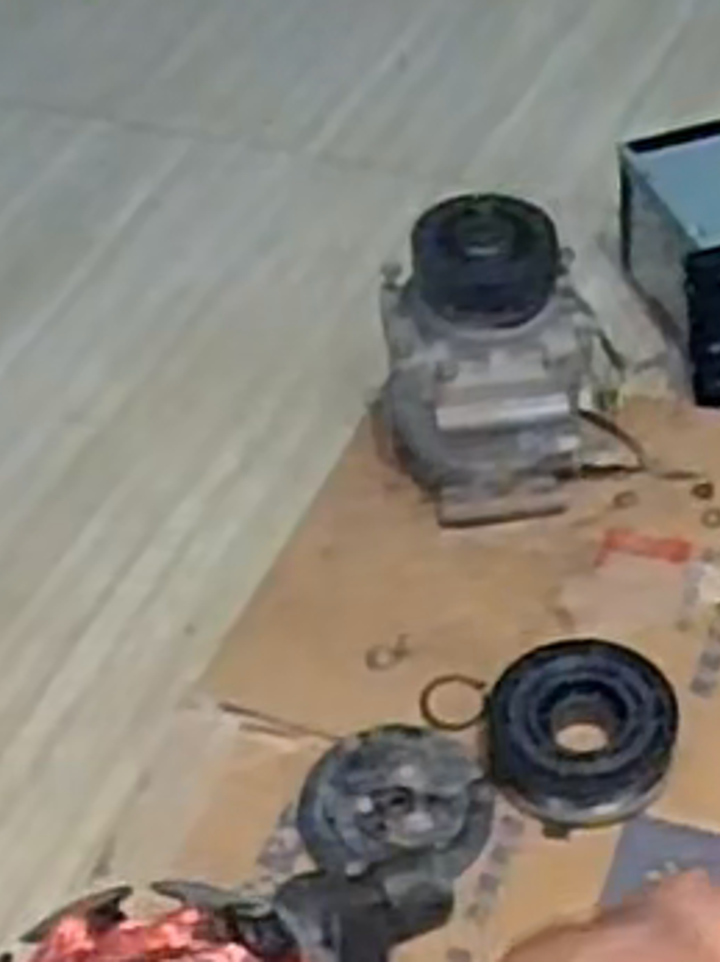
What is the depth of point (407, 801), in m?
0.946
